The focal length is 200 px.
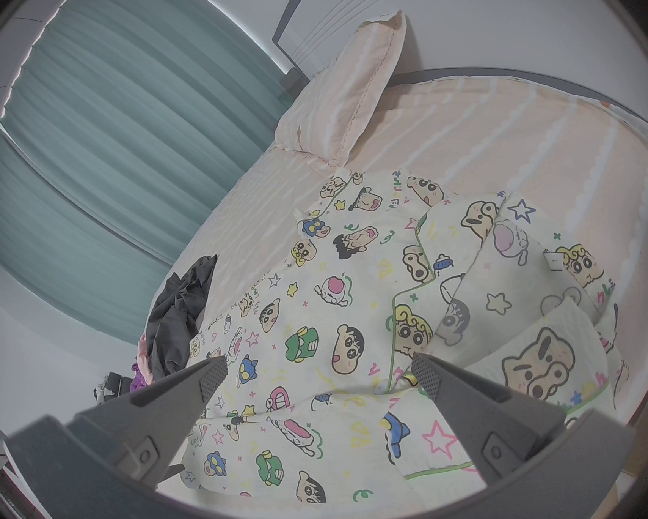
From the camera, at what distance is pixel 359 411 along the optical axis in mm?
142

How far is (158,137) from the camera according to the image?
0.939 metres

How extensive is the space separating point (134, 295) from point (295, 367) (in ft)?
7.236

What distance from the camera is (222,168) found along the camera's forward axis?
1.266 metres

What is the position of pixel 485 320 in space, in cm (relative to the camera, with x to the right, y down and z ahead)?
(12.7, 4.7, 12.5)

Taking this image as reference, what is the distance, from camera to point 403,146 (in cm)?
30.8

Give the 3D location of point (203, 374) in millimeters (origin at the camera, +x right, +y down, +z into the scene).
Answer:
(-50, 48, 66)

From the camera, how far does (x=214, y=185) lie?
1.309 m

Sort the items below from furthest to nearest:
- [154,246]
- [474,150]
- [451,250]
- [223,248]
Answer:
[154,246]
[223,248]
[474,150]
[451,250]

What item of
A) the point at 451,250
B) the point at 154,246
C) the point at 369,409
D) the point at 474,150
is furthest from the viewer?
the point at 154,246

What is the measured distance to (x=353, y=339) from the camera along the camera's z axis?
0.622 feet

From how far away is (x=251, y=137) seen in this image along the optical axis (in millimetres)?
1247

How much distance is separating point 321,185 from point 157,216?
155.0cm

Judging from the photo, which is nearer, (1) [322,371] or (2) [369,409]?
(2) [369,409]

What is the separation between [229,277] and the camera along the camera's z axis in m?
0.454

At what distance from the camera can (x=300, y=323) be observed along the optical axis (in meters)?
0.246

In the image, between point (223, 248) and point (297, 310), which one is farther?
point (223, 248)

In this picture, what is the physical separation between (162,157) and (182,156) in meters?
0.146

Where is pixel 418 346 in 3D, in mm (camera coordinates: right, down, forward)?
(80, 72, 148)

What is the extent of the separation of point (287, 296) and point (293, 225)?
6.06 inches

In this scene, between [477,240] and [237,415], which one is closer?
[477,240]

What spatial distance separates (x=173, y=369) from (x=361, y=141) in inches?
28.05

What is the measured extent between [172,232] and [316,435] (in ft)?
5.750
